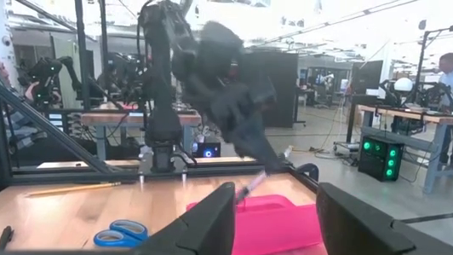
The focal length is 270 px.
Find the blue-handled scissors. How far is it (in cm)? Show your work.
Location: (125, 234)
Opposite edges: (96, 233), (147, 233)
Apparent size = 147 − 96 = 51 px
Real size ≈ 8.1 cm
Distance from the camera = focal length × real size / apparent size = 270 × 8.1 / 51 = 42.9 cm
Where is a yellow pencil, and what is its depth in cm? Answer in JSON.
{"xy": [62, 190], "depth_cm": 60.9}
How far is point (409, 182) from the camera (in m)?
3.57
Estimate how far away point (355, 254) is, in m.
0.07
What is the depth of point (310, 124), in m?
5.27
